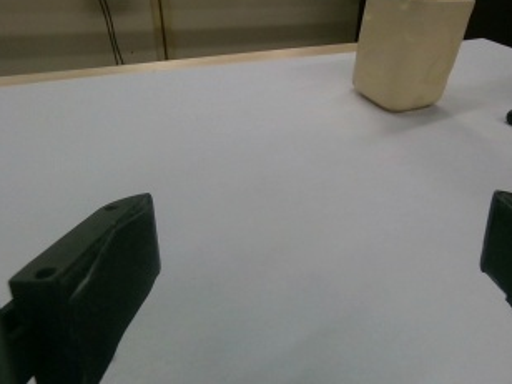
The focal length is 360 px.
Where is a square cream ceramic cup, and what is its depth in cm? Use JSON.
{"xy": [414, 24], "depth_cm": 31.8}
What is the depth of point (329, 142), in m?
0.32
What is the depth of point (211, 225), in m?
0.22
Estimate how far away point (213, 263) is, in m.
0.20
